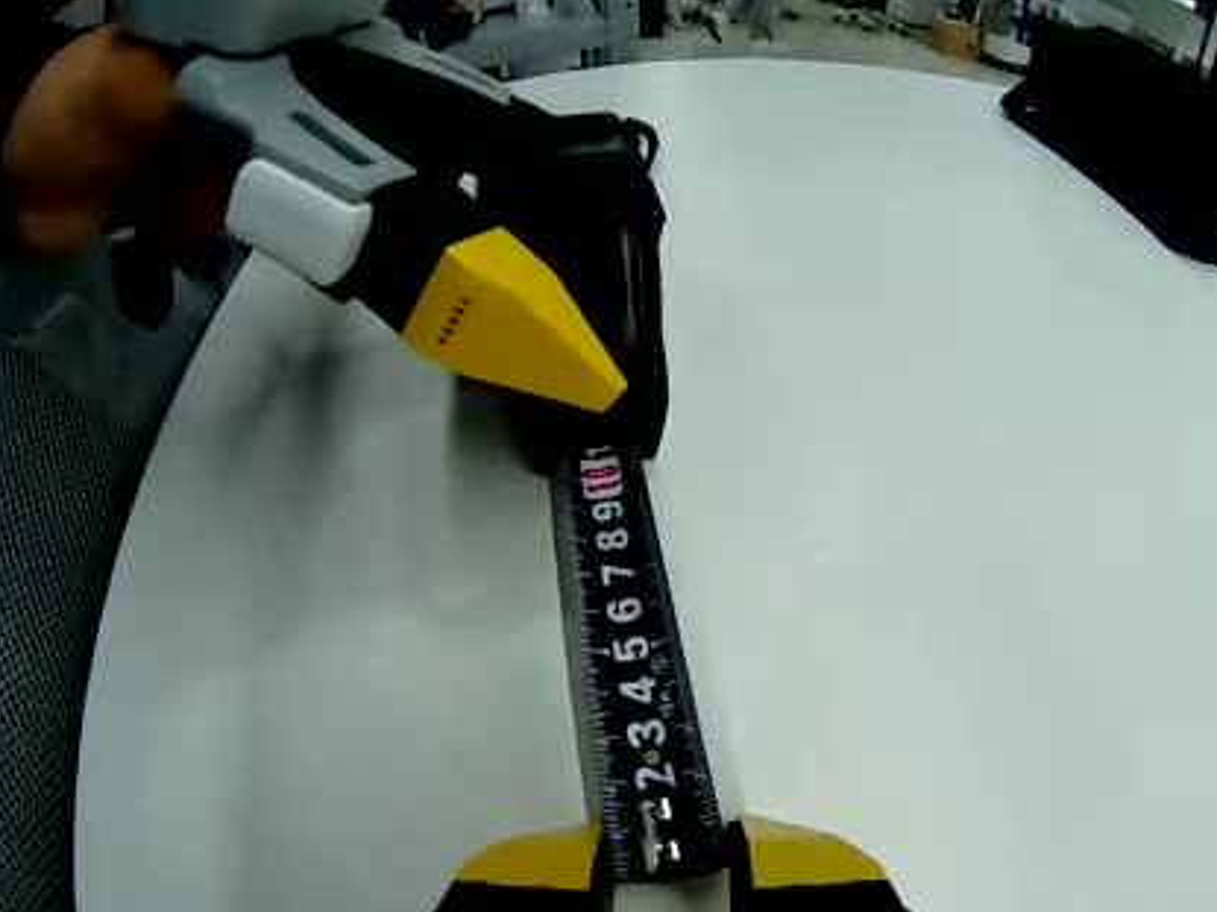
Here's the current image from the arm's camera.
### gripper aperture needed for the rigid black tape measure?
1.0 inches

